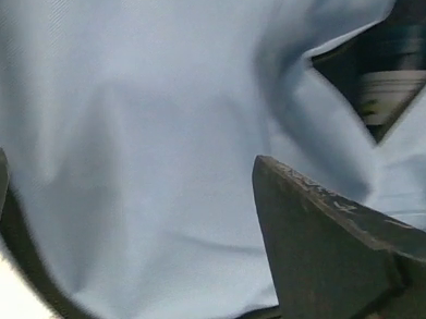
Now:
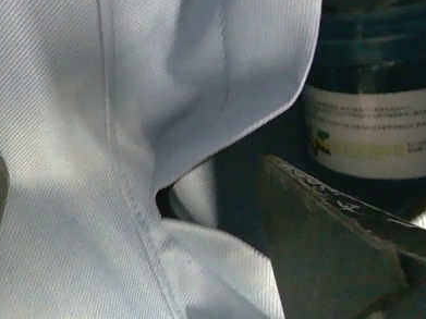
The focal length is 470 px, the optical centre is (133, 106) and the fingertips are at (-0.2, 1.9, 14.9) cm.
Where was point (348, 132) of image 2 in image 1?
[390, 95]
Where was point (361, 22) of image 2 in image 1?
[408, 29]
